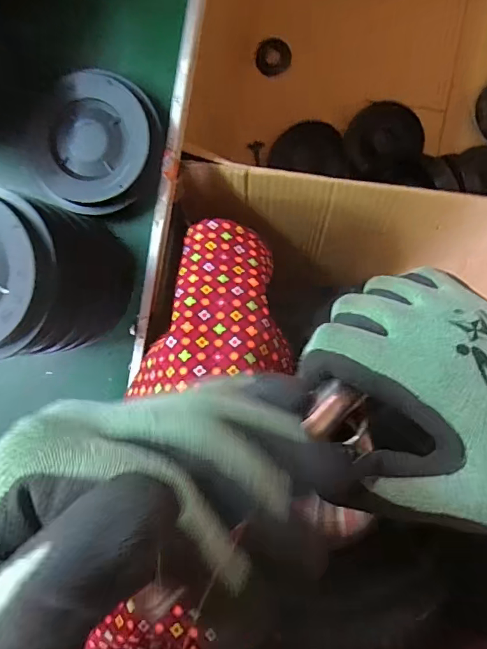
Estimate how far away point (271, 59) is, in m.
0.755
